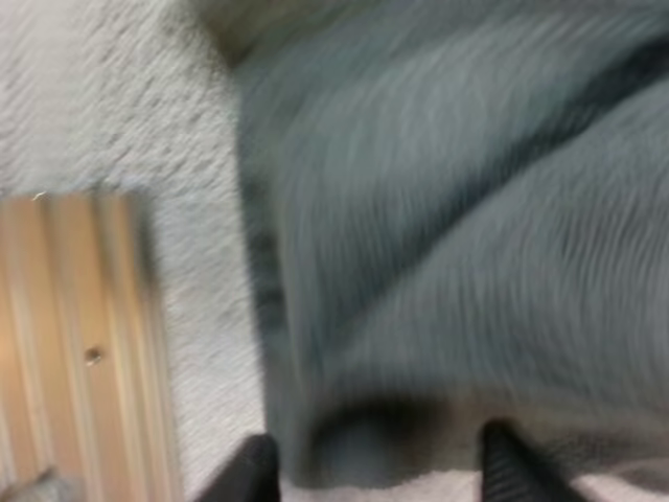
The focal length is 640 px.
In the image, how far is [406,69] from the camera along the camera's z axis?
0.15 meters

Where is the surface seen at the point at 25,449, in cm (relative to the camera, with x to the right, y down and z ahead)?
(-14.5, 8.4, 28.8)

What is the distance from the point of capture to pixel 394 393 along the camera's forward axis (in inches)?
6.32

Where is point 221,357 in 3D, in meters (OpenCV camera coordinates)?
(-0.052, 0.039, 0.262)

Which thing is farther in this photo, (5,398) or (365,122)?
(5,398)

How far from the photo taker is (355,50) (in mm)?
153

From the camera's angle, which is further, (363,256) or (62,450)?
(62,450)

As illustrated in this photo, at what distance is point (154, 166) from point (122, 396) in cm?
10.0

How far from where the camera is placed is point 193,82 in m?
0.24

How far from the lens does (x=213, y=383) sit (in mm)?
266

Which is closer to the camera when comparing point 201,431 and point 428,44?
point 428,44

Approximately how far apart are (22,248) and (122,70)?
3.40 inches

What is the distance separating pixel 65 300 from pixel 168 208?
0.06 meters

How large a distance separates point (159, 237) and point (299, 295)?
0.378 feet

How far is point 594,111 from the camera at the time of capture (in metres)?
0.15

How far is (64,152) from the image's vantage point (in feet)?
0.84

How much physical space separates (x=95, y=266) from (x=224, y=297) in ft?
0.18

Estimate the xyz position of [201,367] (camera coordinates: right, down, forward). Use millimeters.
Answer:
(-61, 44, 266)

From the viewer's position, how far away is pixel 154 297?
262 millimetres

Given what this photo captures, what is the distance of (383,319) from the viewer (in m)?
0.16

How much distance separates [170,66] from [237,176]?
0.05m
